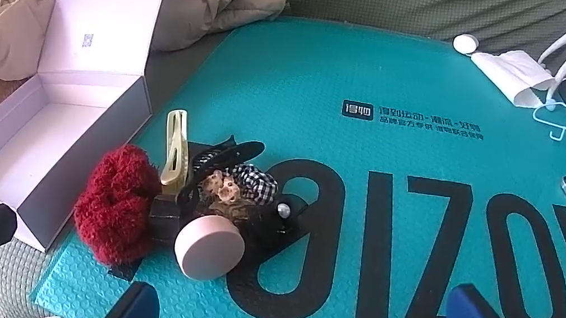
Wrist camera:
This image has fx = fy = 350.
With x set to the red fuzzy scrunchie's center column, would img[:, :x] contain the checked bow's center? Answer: no
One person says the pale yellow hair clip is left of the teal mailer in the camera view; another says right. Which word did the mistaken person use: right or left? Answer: right
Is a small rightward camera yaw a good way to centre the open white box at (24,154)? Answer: no
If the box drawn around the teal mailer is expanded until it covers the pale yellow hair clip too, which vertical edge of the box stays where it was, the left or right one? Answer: right
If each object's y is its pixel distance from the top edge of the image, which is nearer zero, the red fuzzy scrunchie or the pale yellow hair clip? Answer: the pale yellow hair clip
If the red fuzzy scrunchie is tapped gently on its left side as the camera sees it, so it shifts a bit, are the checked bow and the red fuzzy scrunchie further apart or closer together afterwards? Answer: closer together
